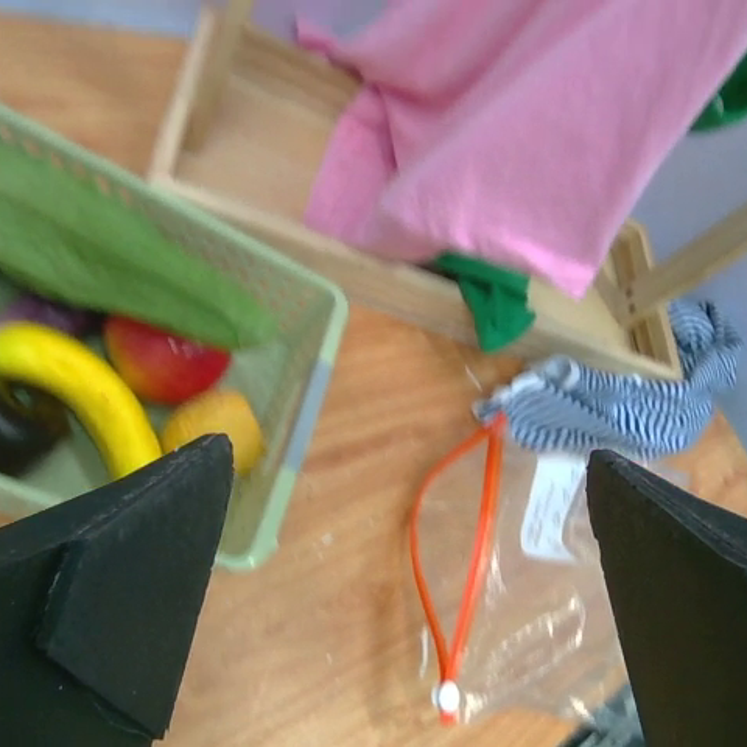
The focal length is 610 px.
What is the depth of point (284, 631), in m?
0.39
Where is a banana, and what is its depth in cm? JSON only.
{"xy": [21, 350], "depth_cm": 33.1}
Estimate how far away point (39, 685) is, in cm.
7.4
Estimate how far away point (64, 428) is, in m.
0.34
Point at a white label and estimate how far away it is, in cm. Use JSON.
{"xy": [561, 473], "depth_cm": 44.0}
